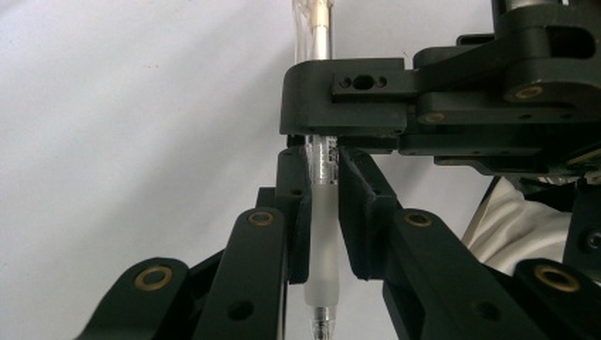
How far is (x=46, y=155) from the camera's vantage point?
0.449ft

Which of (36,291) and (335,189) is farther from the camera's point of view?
(36,291)

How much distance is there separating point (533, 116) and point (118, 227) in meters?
0.163

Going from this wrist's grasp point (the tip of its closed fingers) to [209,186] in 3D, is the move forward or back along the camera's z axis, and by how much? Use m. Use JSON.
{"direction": "forward", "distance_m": 0.049}

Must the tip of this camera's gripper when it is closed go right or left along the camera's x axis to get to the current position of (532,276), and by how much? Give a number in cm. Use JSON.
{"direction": "right", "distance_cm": 3.5}

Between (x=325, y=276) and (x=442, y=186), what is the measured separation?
16.6 centimetres

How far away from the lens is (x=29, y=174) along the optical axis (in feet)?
0.438

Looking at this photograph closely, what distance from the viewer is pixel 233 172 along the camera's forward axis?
0.549 ft

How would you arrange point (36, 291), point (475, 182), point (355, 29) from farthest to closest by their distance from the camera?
point (475, 182), point (355, 29), point (36, 291)

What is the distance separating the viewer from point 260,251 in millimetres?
64

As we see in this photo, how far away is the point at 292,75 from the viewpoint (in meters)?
0.087

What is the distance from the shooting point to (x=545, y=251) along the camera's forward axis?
9.93 inches

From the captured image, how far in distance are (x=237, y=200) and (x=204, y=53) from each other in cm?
8.4

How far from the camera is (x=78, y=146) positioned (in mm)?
142

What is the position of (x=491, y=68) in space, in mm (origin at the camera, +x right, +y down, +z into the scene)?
(41, -21, 65)

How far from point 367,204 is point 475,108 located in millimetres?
35

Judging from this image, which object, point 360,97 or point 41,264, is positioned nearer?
point 360,97

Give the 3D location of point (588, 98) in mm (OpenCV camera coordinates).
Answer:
(60, -15, 63)

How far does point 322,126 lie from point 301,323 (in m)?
0.132

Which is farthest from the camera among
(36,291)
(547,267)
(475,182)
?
(475,182)

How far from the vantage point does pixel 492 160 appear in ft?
0.364

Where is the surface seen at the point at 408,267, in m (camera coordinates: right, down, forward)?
(0.023, 0.020, 0.064)

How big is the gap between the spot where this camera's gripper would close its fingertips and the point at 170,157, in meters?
0.089

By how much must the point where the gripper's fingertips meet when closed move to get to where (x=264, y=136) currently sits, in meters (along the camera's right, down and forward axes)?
(-0.031, -0.026, 0.065)

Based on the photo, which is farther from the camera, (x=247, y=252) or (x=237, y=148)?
(x=237, y=148)

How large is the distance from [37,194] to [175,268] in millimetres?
116

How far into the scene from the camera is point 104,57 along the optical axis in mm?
151
